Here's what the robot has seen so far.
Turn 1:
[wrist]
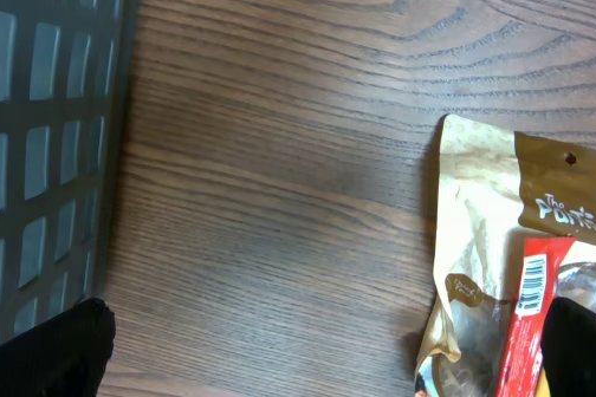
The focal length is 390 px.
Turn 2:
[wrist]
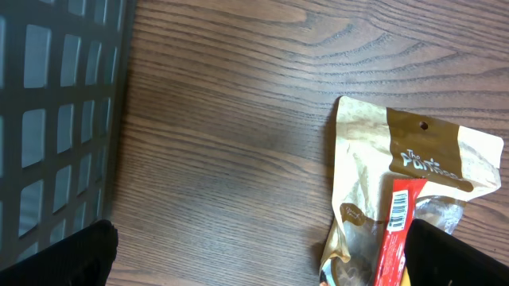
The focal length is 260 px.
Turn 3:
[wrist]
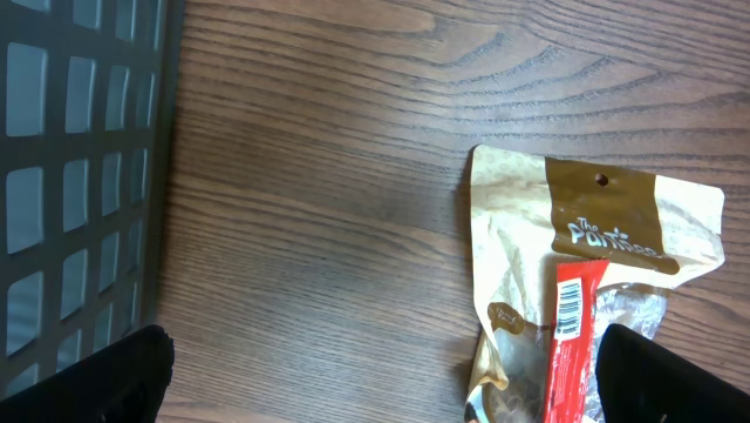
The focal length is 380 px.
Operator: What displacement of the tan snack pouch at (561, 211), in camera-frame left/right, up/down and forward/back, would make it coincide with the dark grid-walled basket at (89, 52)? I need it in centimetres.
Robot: left by 20.9 cm / up by 5.7 cm / back by 7.8 cm
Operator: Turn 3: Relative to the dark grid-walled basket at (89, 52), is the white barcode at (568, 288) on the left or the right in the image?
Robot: right
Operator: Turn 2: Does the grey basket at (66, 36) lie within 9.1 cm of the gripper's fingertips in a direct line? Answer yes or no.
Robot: no
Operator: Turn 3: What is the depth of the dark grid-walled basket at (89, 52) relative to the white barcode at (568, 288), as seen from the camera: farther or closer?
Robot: closer
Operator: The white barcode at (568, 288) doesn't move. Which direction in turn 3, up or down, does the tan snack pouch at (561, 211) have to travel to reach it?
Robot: down
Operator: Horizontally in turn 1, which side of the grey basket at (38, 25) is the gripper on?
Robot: right
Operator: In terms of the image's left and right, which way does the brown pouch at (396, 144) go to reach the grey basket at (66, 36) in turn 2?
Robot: left
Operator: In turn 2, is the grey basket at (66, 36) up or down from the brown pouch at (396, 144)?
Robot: up
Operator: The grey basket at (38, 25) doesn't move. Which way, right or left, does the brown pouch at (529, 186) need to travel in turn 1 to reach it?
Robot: left
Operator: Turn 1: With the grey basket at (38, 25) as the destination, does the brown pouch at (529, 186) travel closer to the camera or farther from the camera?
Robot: closer
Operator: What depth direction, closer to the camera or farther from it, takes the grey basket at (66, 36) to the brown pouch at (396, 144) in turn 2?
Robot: farther
